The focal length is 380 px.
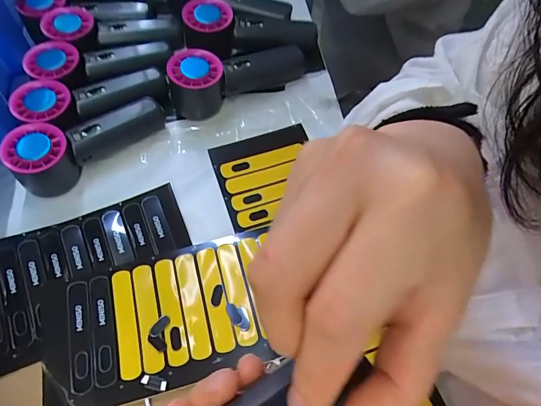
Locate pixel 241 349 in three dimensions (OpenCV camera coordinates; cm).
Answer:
(-2.4, 11.8, 30.7)

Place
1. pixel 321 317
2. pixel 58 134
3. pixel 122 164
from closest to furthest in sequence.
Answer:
1. pixel 321 317
2. pixel 58 134
3. pixel 122 164

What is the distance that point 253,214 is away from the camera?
1.222ft

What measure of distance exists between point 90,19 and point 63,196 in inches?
8.20

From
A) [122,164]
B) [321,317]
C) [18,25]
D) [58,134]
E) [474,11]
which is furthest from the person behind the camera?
[474,11]

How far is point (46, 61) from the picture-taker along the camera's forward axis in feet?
1.297

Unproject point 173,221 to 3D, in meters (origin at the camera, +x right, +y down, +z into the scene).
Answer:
(-0.093, 0.017, 0.358)

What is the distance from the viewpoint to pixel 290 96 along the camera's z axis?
0.443m

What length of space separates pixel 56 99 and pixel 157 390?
29.2 centimetres

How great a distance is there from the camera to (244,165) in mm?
393

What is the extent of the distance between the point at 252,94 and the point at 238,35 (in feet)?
0.257

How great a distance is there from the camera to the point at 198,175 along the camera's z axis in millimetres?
388

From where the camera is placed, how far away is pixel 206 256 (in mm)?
345

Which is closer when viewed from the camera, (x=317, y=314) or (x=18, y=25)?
(x=317, y=314)

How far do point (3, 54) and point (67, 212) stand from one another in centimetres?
20.6

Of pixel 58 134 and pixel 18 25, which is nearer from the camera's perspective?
pixel 58 134

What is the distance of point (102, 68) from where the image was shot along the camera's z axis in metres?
0.420

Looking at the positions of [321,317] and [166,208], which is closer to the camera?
[321,317]

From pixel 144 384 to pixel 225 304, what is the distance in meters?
0.087

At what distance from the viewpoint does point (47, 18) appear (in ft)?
1.373

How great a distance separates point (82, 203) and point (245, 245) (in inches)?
7.14

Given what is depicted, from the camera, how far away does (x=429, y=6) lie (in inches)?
23.39

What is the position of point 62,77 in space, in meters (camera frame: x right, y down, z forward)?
(-0.218, -0.132, 0.388)
